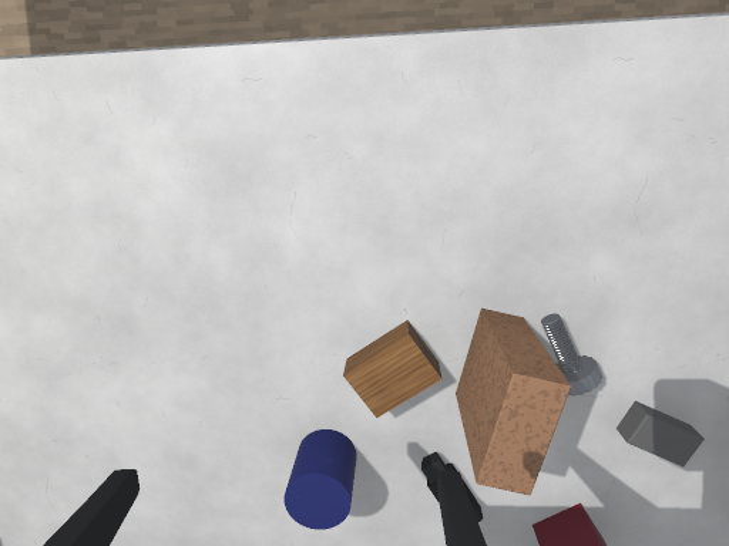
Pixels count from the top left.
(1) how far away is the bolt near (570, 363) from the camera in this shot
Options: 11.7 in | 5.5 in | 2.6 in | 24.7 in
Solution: 11.7 in
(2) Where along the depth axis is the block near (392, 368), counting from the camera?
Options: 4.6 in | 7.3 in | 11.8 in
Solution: 11.8 in
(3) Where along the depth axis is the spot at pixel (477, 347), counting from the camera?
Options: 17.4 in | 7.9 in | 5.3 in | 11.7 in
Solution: 11.7 in
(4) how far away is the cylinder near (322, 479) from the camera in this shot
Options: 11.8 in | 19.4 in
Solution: 11.8 in
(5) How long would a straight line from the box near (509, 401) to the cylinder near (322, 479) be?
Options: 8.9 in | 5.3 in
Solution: 5.3 in
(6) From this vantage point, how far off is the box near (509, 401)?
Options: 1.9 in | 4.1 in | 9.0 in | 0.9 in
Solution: 9.0 in
